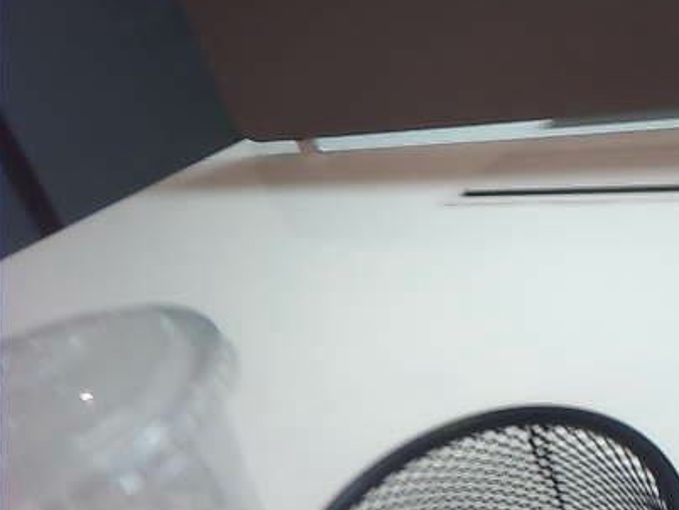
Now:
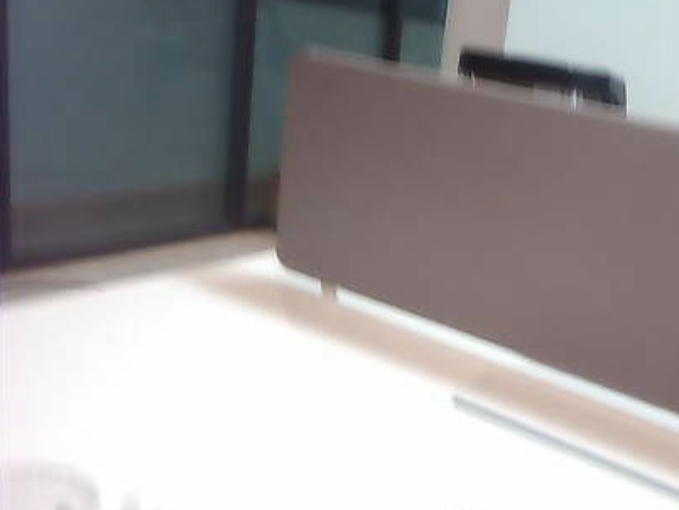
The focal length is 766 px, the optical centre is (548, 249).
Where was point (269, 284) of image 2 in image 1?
[239, 164]
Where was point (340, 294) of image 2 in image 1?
[319, 143]
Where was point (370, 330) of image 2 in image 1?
[360, 164]
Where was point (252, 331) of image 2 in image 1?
[223, 211]
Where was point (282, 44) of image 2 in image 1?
out of view
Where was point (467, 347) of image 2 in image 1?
[475, 140]
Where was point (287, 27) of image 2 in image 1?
out of view
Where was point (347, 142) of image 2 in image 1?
out of view
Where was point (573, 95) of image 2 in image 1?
out of view
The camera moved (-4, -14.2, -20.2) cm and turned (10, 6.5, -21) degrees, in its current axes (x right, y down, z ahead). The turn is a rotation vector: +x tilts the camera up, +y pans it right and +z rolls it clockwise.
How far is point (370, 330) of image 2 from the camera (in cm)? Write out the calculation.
Same point in image 1: (360, 164)
Lens distortion: small
Corrected for the turn = (360, 164) rotated by (-10, -6.5, 21) degrees = (289, 216)
Shift in y = 216 − 330 = -114 px
Pixels from centre = 216 − 249 = -33 px
Depth = (focal length × move down − pixels from centre × move ahead) / shift = (766 × (-14.2) − (-33) × (-20.2)) / (-114) = (-10877.2 − 666.6) / (-114) = -11543.8 / (-114) = 101.3 cm
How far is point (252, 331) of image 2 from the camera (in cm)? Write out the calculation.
Same point in image 1: (223, 211)
Lens distortion: small
Corrected for the turn = (223, 211) rotated by (-10, -6.5, 21) degrees = (132, 207)
Shift in y = 207 − 331 = -124 px
Pixels from centre = 207 − 249 = -42 px
Depth = (focal length × move down − pixels from centre × move ahead) / shift = (766 × (-14.2) − (-42) × (-20.2)) / (-124) = (-10877.2 − 848.4) / (-124) = -11725.6 / (-124) = 94.6 cm
